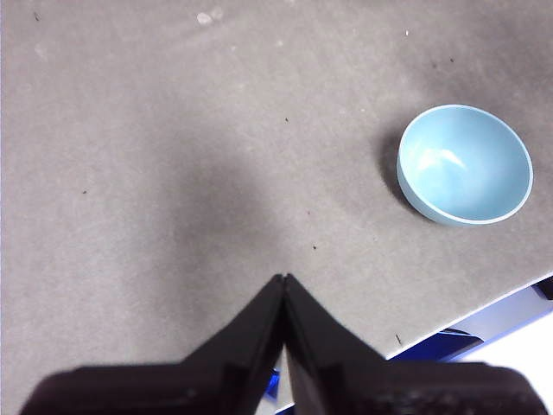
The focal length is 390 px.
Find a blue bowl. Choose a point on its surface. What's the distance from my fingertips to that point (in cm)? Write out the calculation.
Where the fingertips would meet: at (286, 302), depth ≈ 12.3 cm
Blue bowl: at (465, 175), depth ≈ 40.6 cm
Ahead = object depth − fingertip depth = 40.6 − 12.3 = 28.3 cm
Right of the fingertips ≈ 18.7 cm
Down from the fingertips ≈ -6.4 cm
Total distance = √(ahead² + right² + down²) = √(28.3² + 18.7² + (-6.4)²) = 34.5 cm
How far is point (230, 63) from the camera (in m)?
0.450
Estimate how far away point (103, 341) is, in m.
0.341
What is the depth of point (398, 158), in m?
0.357
